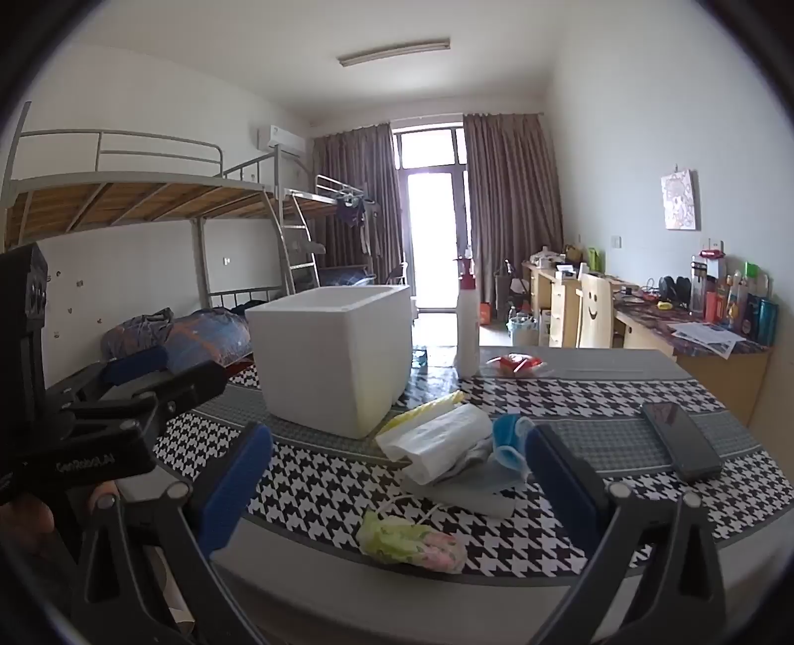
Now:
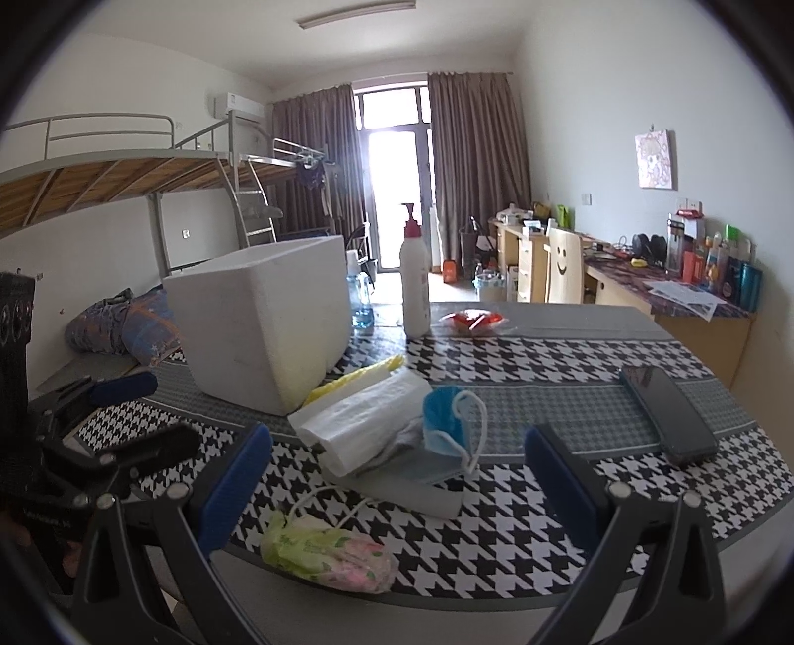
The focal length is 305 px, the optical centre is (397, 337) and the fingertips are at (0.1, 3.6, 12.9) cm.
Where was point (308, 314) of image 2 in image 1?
[383, 353]
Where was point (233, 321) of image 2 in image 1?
[321, 356]
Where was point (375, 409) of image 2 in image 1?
[449, 432]
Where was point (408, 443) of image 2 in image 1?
[479, 458]
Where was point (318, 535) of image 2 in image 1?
[408, 528]
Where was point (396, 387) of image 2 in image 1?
[463, 416]
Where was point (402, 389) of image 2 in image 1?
[468, 418]
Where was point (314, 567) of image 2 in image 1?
[410, 550]
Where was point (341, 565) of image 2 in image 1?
[430, 548]
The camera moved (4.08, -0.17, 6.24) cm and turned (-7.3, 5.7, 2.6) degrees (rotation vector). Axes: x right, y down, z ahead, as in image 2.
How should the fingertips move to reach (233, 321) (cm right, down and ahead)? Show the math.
Match in image 1: (321, 356)
Lens distortion: too large to triangulate
Depth by eye ≈ 25.9 cm
Right of the camera ≈ -15.6 cm
Down from the camera ≈ -1.5 cm
From the fingertips = (right, down, depth) − fingertips = (-15.6, -1.5, 25.9) − (0.1, 3.6, 12.9) = (-15.7, -5.1, 13.0) cm
Is that point where the fingertips would close? no
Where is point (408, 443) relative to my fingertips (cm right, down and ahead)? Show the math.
Match in image 1: (479, 458)
Lens distortion: too large to triangulate
Depth by eye ≈ 19.3 cm
Right of the camera ≈ 0.7 cm
Down from the camera ≈ 7.0 cm
From the fingertips = (right, down, depth) − fingertips = (0.7, 7.0, 19.3) − (0.1, 3.6, 12.9) = (0.6, 3.4, 6.4) cm
Is that point where the fingertips would close? no
